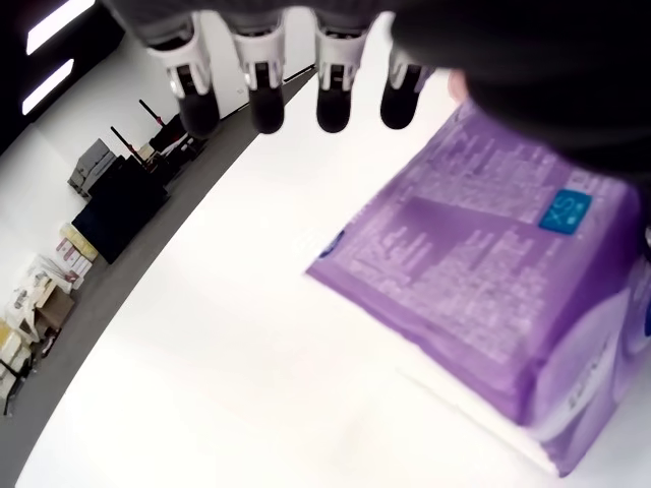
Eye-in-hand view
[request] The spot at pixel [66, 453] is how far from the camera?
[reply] It's 318 millimeters away.
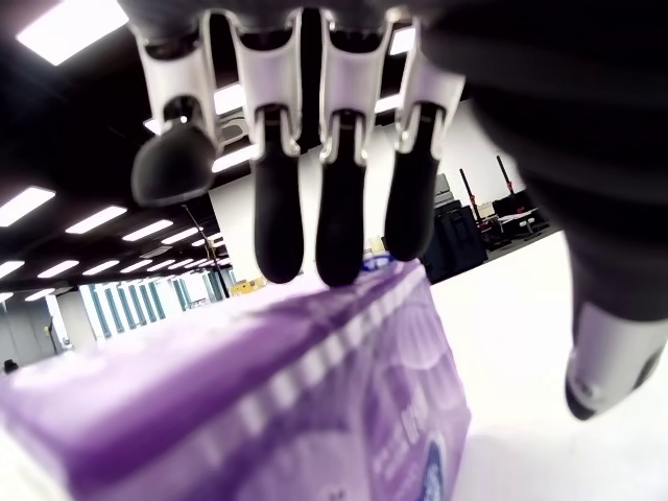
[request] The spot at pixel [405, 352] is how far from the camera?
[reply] It's 79 millimeters away.
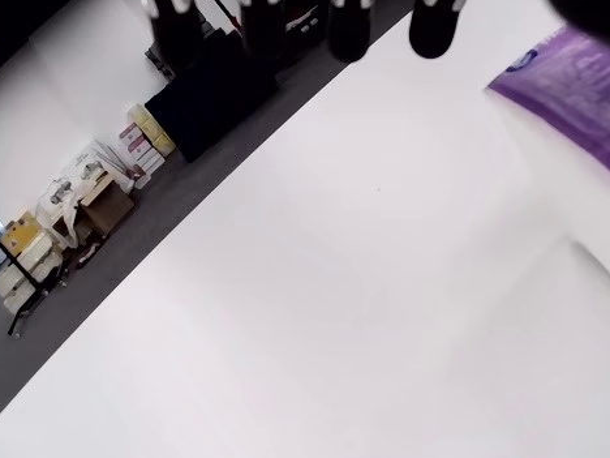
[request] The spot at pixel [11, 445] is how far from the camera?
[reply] It's 398 millimeters away.
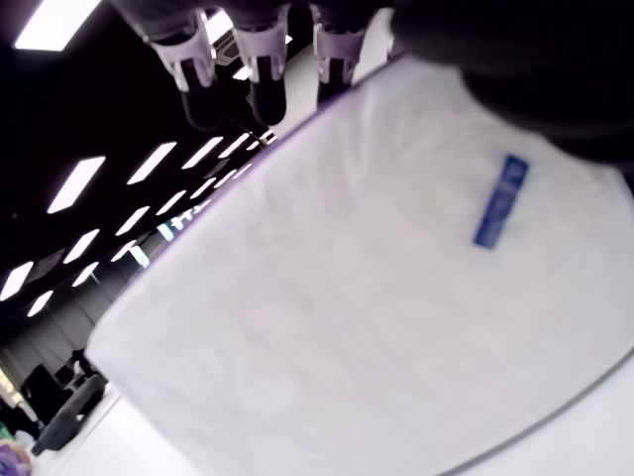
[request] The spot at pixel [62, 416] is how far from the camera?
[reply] It's 432 millimeters away.
